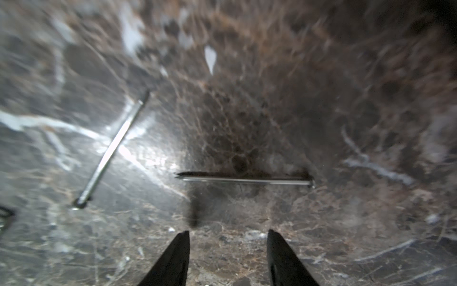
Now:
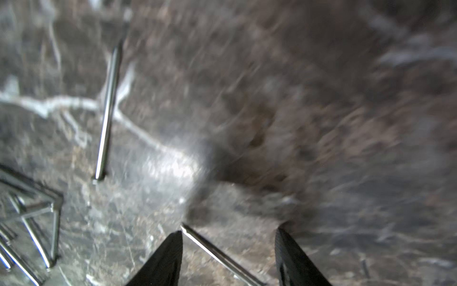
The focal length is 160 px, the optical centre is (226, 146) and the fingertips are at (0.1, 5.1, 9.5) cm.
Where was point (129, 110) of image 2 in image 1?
[138, 150]
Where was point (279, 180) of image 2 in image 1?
[261, 221]
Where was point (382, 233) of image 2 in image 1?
[317, 258]
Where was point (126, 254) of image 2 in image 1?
[90, 272]
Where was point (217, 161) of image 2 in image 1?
[215, 203]
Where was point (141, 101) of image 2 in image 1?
[154, 145]
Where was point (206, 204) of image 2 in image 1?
[194, 233]
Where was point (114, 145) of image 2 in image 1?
[109, 175]
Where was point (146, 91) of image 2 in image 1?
[161, 139]
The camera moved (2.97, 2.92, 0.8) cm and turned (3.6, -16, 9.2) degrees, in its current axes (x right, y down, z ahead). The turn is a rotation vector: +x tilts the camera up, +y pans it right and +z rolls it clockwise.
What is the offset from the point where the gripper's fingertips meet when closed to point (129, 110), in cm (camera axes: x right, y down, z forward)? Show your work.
In image 1: (138, 150)
Lens distortion: small
Without the rotation = (138, 150) rotated by (-3.6, 16, -9.2) degrees = (191, 169)
Disparity in x = 191 - 129 = 62 px
Pixels from centre = 191 - 226 = -35 px
Depth = (focal length * move right - pixels from centre * move ahead) / disparity = (160 * 2.97 - (-35) * 0.8) / 62 = (475.2 - (-28)) / 62 = 503.2 / 62 = 8.1 cm
Right of the camera = (x - centre x) * depth / focal length = (129 - 226) * 8.1 / 160 = -4.9 cm
Down from the camera = (y - centre y) * depth / focal length = (110 - 146) * 8.1 / 160 = -1.8 cm
Offset = (right, down, depth) - fingertips = (-4.9, -1.8, 8.1) - (0.1, 5.1, 9.5) = (-5.0, -6.9, -1.4) cm
Between the fingers? no
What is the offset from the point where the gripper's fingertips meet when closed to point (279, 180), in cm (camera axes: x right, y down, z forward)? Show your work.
In image 1: (261, 221)
Lens distortion: small, but non-square pixels can throw off triangulation
Estimated depth ~ 8.1 cm
Right of the camera = (x - centre x) * depth / focal length = (279 - 226) * 8.1 / 160 = 2.7 cm
Down from the camera = (y - centre y) * depth / focal length = (180 - 146) * 8.1 / 160 = 1.7 cm
Offset = (right, down, depth) - fingertips = (2.7, 1.7, 8.1) - (0.1, 5.1, 9.5) = (2.6, -3.4, -1.4) cm
Between the fingers? no
